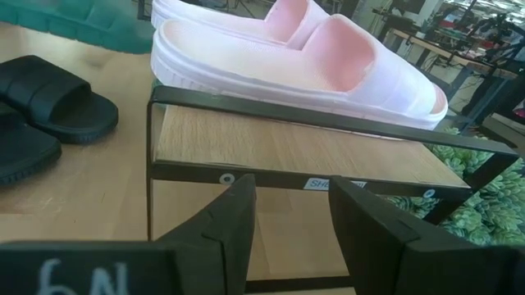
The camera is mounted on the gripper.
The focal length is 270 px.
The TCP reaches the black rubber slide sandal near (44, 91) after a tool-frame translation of 26 centimeters to the left, 1 centimeter up and 20 centimeters forward.
